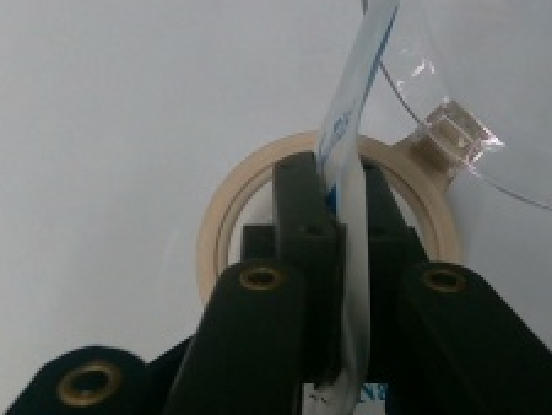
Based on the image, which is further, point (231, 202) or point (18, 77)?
point (18, 77)

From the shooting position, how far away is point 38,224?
266 millimetres

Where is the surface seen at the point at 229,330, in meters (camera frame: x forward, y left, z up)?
(0.068, 0.006, -0.016)

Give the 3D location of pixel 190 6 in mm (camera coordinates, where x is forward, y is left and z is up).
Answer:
(273, 44, 102)

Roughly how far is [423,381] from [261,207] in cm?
10.4

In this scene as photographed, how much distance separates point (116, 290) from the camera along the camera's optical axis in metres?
0.259

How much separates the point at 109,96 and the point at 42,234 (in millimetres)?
76

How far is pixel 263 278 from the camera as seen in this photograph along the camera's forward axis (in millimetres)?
81

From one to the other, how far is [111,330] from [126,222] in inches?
2.06

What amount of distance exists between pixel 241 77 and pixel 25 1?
0.403 feet

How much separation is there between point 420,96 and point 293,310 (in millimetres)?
90

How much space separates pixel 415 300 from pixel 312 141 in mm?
94

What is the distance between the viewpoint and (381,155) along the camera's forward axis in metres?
0.160

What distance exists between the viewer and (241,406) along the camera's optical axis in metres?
0.056

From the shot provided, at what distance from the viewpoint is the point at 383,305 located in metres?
0.087

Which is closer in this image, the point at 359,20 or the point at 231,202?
the point at 231,202

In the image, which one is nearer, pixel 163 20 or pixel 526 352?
pixel 526 352

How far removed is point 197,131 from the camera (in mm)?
265

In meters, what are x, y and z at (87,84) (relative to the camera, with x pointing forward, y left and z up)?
(0.273, 0.096, 0.062)

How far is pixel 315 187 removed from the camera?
0.110 m

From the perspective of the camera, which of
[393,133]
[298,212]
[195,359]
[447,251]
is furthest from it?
[393,133]

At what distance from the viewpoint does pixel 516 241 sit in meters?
0.247

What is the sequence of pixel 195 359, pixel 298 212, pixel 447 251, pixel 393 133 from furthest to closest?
pixel 393 133
pixel 447 251
pixel 298 212
pixel 195 359
